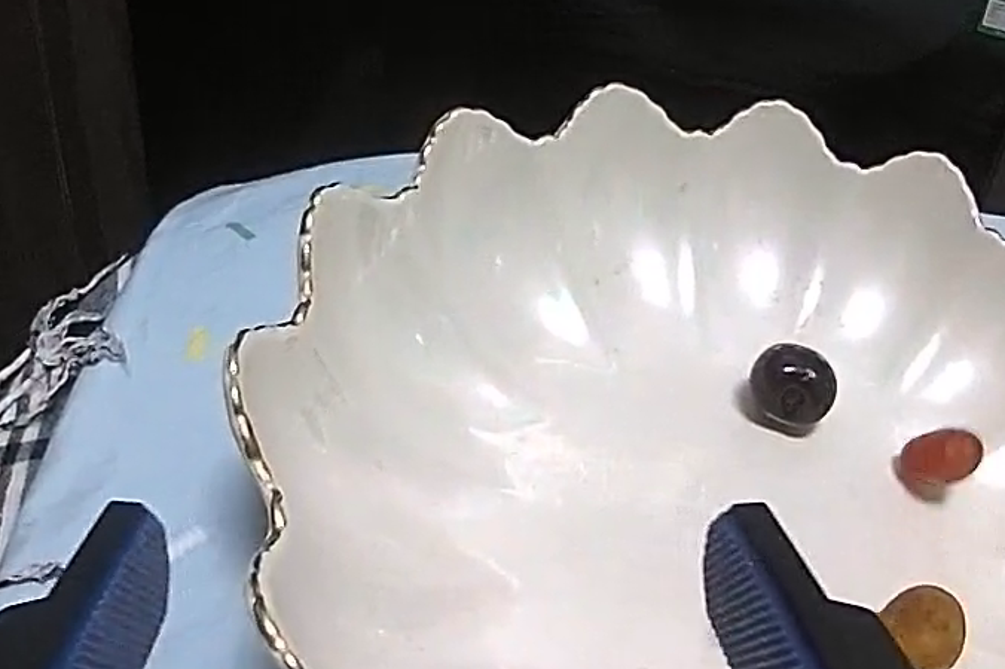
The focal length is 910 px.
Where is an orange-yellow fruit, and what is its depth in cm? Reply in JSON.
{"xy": [922, 625], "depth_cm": 19.4}
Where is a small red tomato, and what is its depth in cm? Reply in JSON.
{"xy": [940, 460], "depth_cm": 24.9}
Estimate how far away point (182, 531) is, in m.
0.24
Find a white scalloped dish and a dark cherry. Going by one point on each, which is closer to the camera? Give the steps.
White scalloped dish: pixel (519, 604), depth ≈ 22.1 cm
Dark cherry: pixel (788, 387), depth ≈ 26.3 cm
Compare the depths: 22.1 < 26.3
Closer to the camera: white scalloped dish
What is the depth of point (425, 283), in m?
0.26
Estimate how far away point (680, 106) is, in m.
0.55
